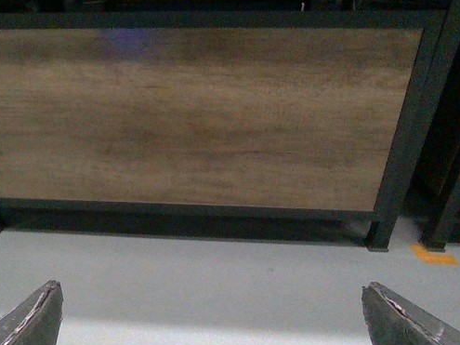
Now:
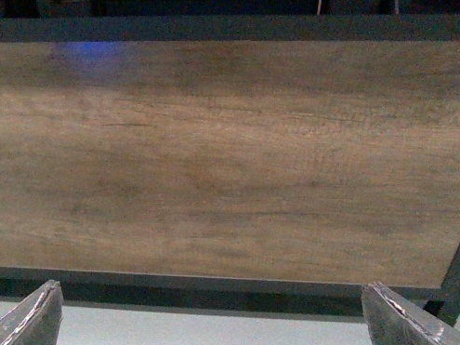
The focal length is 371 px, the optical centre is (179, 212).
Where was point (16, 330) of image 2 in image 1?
on the gripper
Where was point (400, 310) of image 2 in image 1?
on the gripper
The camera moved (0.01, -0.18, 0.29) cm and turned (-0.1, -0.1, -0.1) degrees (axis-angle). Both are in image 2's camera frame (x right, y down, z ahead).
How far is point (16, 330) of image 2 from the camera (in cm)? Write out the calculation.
In image 1: it moves with the camera, so can't triangulate
Depth by eye ≈ 7.8 cm
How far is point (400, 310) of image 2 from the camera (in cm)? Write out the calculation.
In image 1: it moves with the camera, so can't triangulate
Depth by eye ≈ 8.5 cm
